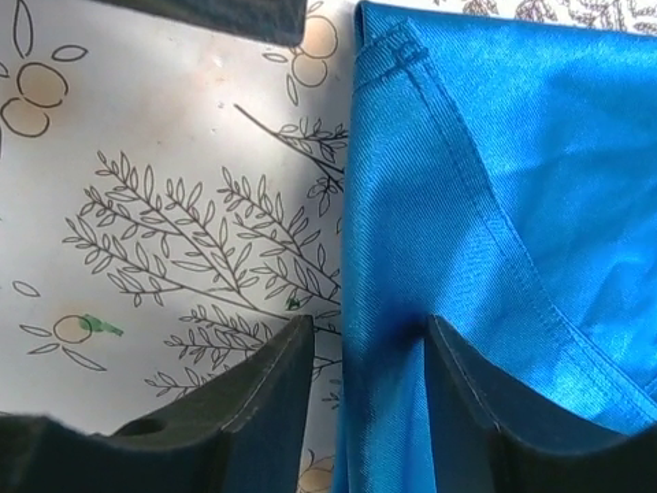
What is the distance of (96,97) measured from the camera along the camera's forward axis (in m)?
0.12

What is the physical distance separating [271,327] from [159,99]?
67 mm

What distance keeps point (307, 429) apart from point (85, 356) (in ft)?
0.22

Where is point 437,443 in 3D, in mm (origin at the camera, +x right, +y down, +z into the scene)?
(24, 43, 115)

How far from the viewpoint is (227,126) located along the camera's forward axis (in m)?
0.13

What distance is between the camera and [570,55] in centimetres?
13.4

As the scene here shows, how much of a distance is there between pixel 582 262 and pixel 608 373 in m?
0.05

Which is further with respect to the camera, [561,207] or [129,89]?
[561,207]

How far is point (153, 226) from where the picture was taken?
13.5 centimetres

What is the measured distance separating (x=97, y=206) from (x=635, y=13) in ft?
0.50

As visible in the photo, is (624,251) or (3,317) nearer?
(3,317)

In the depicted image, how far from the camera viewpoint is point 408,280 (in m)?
0.14

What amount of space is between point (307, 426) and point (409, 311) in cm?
5.3

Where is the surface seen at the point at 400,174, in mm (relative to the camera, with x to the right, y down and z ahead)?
(18, -17, 130)

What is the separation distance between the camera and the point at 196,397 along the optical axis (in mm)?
87

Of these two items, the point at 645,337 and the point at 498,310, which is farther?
the point at 645,337

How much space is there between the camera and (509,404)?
3.10 inches

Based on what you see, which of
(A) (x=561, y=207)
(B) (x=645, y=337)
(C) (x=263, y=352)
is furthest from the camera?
(B) (x=645, y=337)

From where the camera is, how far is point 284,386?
104 mm

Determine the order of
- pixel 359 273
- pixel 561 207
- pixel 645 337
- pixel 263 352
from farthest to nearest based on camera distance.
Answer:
pixel 645 337, pixel 561 207, pixel 359 273, pixel 263 352

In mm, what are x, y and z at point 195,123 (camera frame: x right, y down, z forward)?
(-31, -29, 129)

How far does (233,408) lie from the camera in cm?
8.1

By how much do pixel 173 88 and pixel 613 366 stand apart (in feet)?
0.56
